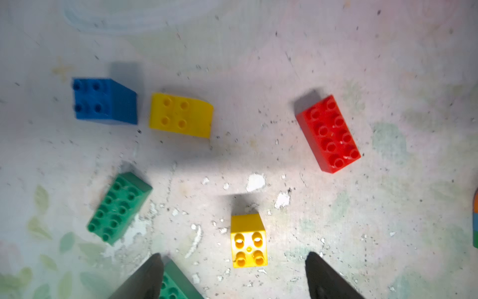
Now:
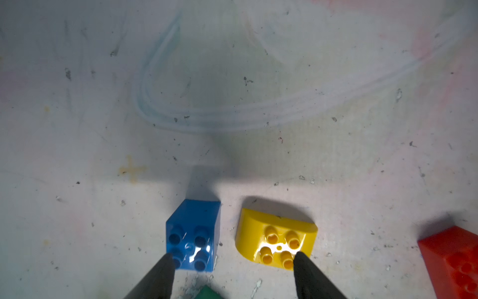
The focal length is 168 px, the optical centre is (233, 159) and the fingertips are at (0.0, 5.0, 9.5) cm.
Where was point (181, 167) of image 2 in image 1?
[101, 64]
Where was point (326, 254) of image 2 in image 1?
[226, 133]
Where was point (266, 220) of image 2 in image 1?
[165, 94]
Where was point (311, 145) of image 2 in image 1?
[202, 39]
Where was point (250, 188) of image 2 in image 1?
[158, 79]
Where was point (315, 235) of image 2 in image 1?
[213, 114]
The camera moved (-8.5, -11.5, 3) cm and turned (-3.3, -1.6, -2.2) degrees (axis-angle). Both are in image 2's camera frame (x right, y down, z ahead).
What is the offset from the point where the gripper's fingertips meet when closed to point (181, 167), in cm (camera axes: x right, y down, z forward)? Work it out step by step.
In image 1: (101, 64)
Lens distortion: small
Without the rotation = (101, 64) rotated by (3.3, 1.6, 2.2) degrees = (108, 48)
Disparity in y = 48 − 167 = -119 px
Pixels from centre = 48 − 159 = -111 px
Depth = (focal length × move down − pixels from centre × move ahead) ÷ disparity = (168 × (-11.5) − (-111) × 3) ÷ (-119) = (-1932 − (-333)) ÷ (-119) = -1599 ÷ (-119) = 13.4 cm
Right of the camera = (x − centre x) × depth ÷ focal length = (181 − 233) × 13.4 ÷ 168 = -4.1 cm
Down from the camera = (y − centre y) × depth ÷ focal length = (167 − 159) × 13.4 ÷ 168 = 0.6 cm
From the fingertips = (right, down, depth) − fingertips = (-4.1, 0.6, 13.4) − (0.0, 5.0, 9.5) = (-4.1, -4.4, 3.9) cm
Between the fingers? no
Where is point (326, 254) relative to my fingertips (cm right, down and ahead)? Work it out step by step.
In image 1: (226, 133)
Lens distortion: small
Without the rotation = (226, 133) rotated by (3.3, 1.6, 2.2) degrees = (232, 123)
Disparity in y = 123 − 254 = -131 px
Pixels from centre = 123 − 159 = -36 px
Depth = (focal length × move down − pixels from centre × move ahead) ÷ disparity = (168 × (-11.5) − (-36) × 3) ÷ (-131) = (-1932 − (-108)) ÷ (-131) = -1824 ÷ (-131) = 13.9 cm
Right of the camera ≈ 7.7 cm
Down from the camera ≈ 7.3 cm
From the fingertips = (right, down, depth) − fingertips = (7.7, 7.3, 13.9) − (0.0, 5.0, 9.5) = (7.7, 2.3, 4.4) cm
Between the fingers? no
